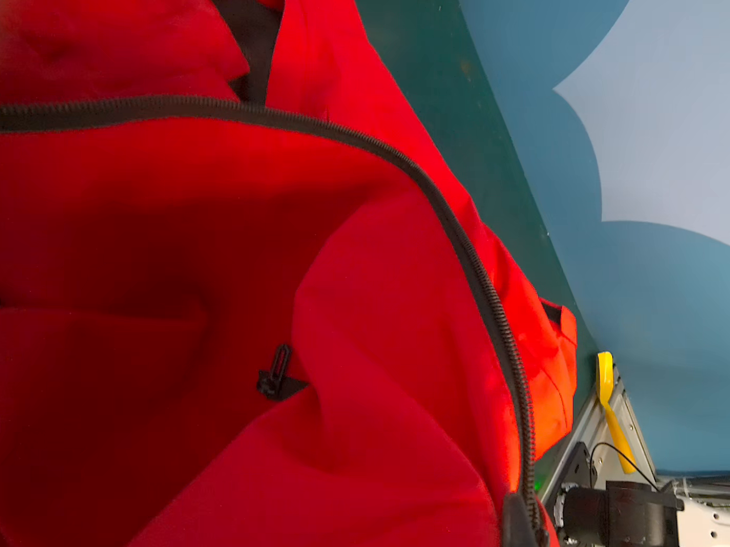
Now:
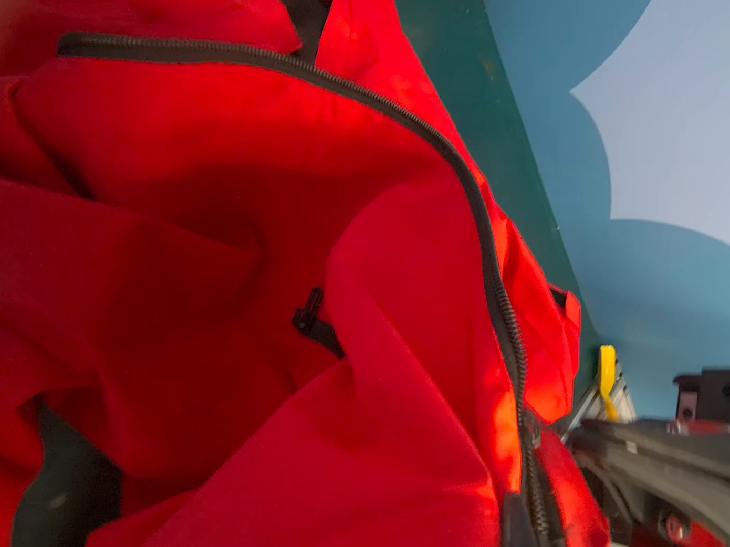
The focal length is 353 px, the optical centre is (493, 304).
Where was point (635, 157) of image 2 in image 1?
[625, 155]
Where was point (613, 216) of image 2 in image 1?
[605, 217]
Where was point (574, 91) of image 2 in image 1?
[557, 88]
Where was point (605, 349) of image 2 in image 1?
[603, 356]
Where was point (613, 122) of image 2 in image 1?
[600, 120]
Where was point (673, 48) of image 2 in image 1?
[661, 39]
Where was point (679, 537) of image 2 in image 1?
out of view
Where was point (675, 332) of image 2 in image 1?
[673, 332]
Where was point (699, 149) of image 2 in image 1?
[692, 145]
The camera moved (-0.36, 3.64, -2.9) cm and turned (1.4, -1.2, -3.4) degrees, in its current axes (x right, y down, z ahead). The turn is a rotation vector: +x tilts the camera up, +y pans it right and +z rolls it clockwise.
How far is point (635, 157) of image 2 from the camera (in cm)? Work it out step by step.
Same point in image 1: (625, 155)
Lens distortion: small, but non-square pixels can throw off triangulation
Estimated depth ~ 58.3 cm
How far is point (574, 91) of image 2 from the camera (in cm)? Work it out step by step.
Same point in image 1: (557, 88)
Lens distortion: small, but non-square pixels can throw off triangulation
Estimated depth ~ 59.5 cm
